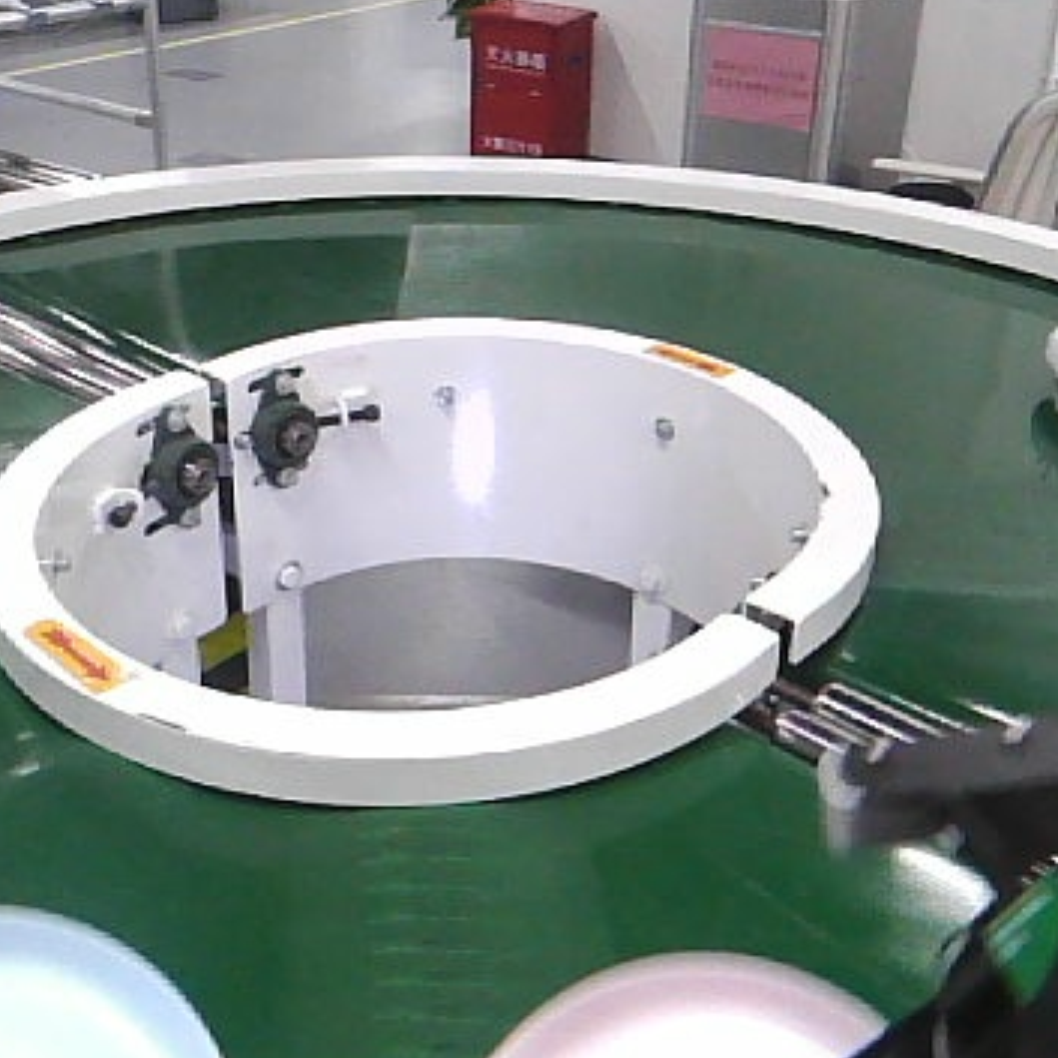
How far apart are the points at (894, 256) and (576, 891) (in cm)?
109.6
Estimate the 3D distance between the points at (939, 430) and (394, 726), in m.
0.626
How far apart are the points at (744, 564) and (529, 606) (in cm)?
128.3
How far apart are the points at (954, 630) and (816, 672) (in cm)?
10.6
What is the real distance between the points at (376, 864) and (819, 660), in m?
0.328
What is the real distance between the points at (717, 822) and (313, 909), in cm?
22.0
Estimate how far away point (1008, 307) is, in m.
1.545
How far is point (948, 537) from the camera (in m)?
1.068
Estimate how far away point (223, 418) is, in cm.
122.1
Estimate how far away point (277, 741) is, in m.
0.783
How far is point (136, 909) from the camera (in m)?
0.729
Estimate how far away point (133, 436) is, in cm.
114.2
